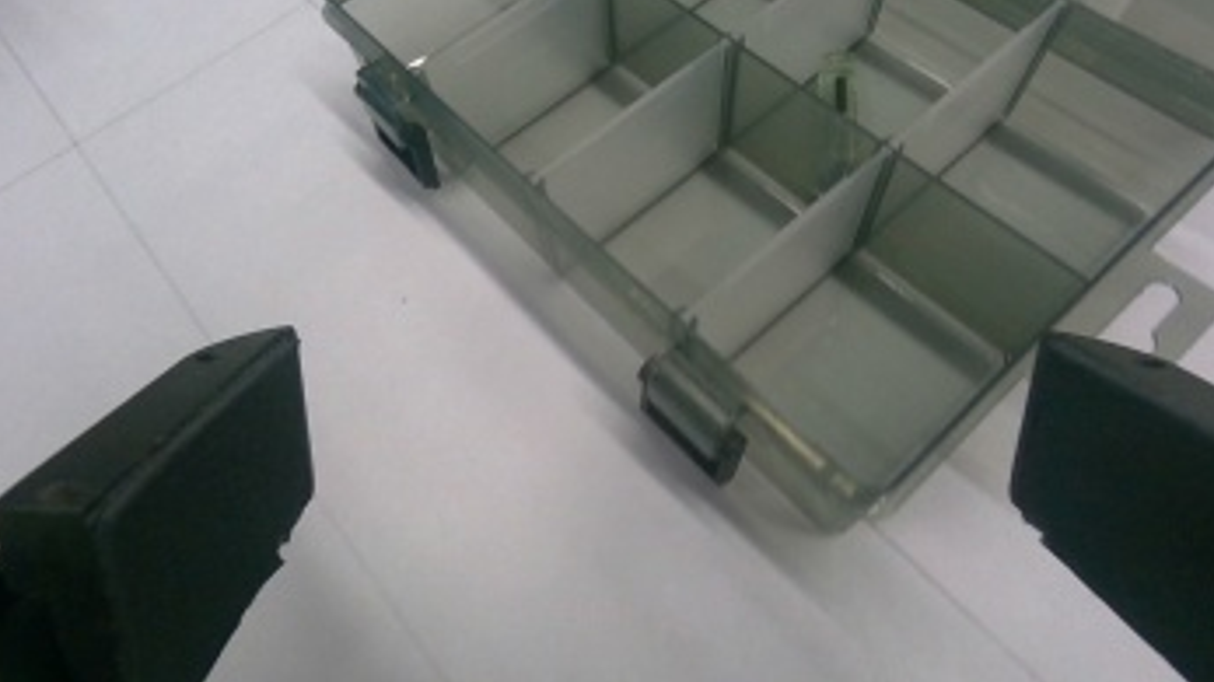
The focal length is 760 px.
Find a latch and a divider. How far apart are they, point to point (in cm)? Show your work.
Latch: at (687, 410), depth ≈ 15.7 cm
Divider: at (764, 288), depth ≈ 16.9 cm
Difference across the image ≈ 3.2 cm
Depth difference = 16.9 - 15.7 = 1.2 cm
Straight-line distance = √(difference across the image² + depth difference²) = √(3.2² + 1.2²) = 3.4 cm
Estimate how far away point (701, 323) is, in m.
0.156
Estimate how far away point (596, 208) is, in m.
0.193
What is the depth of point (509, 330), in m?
0.201
